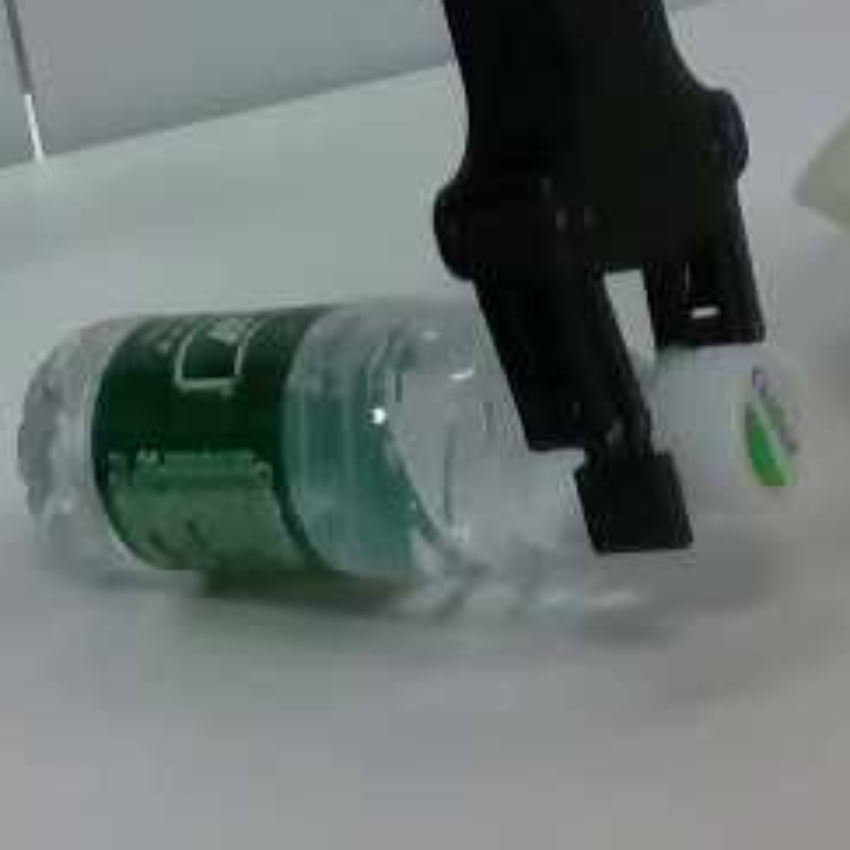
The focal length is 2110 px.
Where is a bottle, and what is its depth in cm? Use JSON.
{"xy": [299, 438], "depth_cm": 45.1}
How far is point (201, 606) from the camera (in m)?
0.48
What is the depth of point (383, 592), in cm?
47.3
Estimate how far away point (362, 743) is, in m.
0.42
